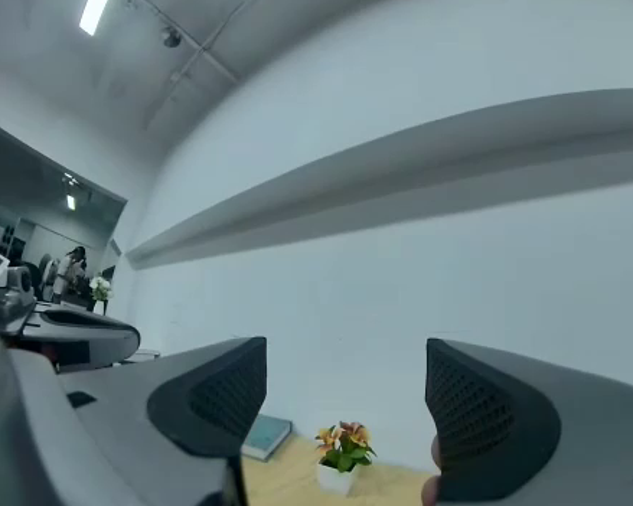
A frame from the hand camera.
Query: depth from camera for the surface at (x=159, y=277)
Result: The estimated depth of the surface at (x=159, y=277) from the camera is 1575 mm.
Query: The surface at (x=342, y=136) or the surface at (x=202, y=253): which one is farther away from the camera?
Result: When the surface at (x=342, y=136) and the surface at (x=202, y=253) are compared by camera distance, the farther is the surface at (x=202, y=253).
Query: Which sits closer to the camera, the surface at (x=384, y=120) or the surface at (x=211, y=235), in this frame?
Result: Comparing the surface at (x=384, y=120) with the surface at (x=211, y=235), the nearer to the camera is the surface at (x=384, y=120).
Query: Distance from the surface at (x=159, y=277) to the surface at (x=280, y=274)?
Result: The direct distance between the surface at (x=280, y=274) and the surface at (x=159, y=277) works out to 1402 mm.
Query: If you measured from the camera, would the surface at (x=280, y=274) or the surface at (x=400, y=179) be closer?
Result: Weighing the surface at (x=280, y=274) against the surface at (x=400, y=179) for camera distance, the nearer is the surface at (x=400, y=179).
Query: If I drew a straight line from the surface at (x=211, y=235) to the surface at (x=342, y=136), how long would it be?
Result: A straight line from the surface at (x=211, y=235) to the surface at (x=342, y=136) would be 948 mm long.
Query: I'm wondering how far the surface at (x=384, y=120) is from the surface at (x=400, y=179).
Result: The distance of the surface at (x=400, y=179) from the surface at (x=384, y=120) is about 179 mm.
